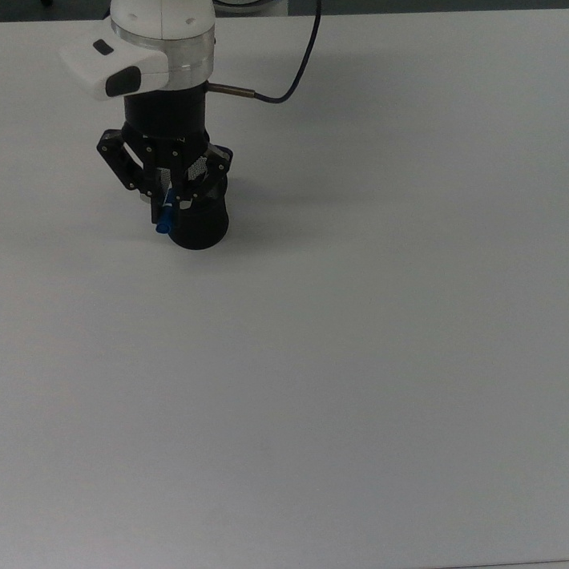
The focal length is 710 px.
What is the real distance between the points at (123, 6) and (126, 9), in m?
0.004
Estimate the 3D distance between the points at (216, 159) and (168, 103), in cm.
9.0
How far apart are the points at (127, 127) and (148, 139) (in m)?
0.023
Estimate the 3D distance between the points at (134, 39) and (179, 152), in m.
0.128
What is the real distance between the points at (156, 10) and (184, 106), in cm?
9.5
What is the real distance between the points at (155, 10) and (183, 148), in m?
0.152
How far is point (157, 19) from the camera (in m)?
0.570
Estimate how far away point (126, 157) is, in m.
0.720
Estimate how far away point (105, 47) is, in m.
0.587
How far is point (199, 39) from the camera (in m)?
0.595
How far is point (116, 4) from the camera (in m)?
0.581
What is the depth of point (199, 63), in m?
0.612
